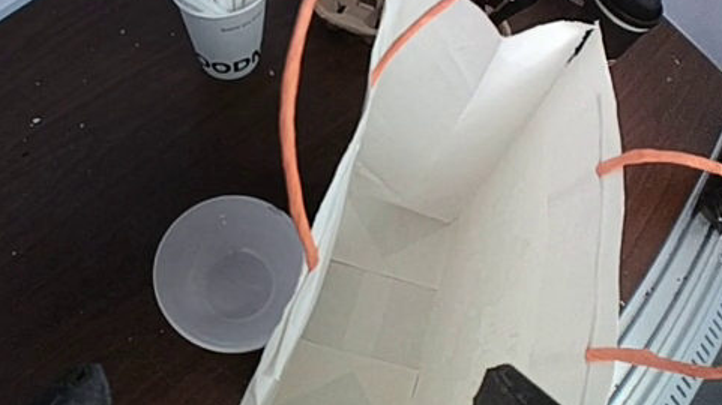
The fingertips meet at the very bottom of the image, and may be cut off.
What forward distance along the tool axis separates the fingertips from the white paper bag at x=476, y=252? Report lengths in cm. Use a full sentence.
The approach depth from the fingertips to the white paper bag at x=476, y=252 is about 19.5 cm.
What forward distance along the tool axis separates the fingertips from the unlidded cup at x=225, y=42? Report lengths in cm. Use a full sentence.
The approach depth from the fingertips to the unlidded cup at x=225, y=42 is about 37.5 cm.
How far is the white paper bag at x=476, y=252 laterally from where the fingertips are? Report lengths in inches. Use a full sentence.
The side offset from the fingertips to the white paper bag at x=476, y=252 works out to 4.9 in to the right.
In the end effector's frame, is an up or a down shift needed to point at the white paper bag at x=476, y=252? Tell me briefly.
Move the gripper down.
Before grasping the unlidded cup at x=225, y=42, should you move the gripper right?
no
